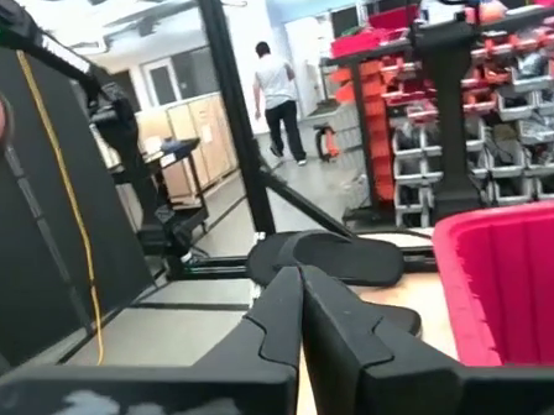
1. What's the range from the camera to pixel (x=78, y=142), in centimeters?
I'd say 242.3 centimeters.
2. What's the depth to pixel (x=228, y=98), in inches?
Roughly 28.1 inches.
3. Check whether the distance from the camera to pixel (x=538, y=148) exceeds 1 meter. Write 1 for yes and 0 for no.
1
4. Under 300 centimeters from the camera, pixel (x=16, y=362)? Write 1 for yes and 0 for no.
1
